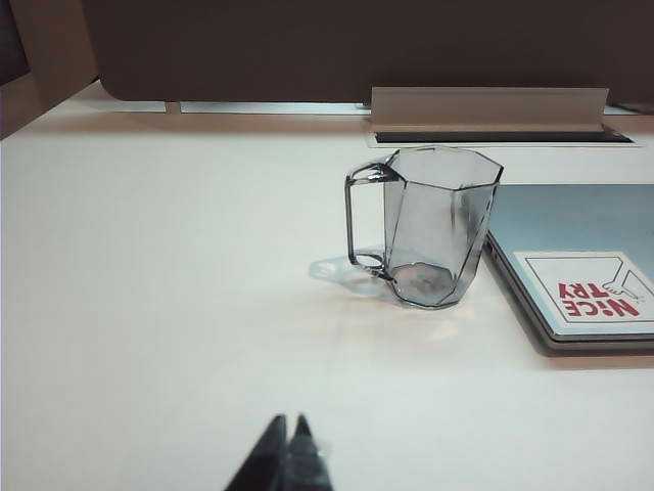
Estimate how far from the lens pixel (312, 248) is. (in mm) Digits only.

419

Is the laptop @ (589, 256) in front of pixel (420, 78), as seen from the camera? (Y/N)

Y

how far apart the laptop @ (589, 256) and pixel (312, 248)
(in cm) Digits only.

23.0

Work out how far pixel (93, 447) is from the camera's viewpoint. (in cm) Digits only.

24.9

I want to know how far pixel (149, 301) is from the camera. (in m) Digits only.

0.353

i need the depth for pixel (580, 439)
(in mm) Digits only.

257

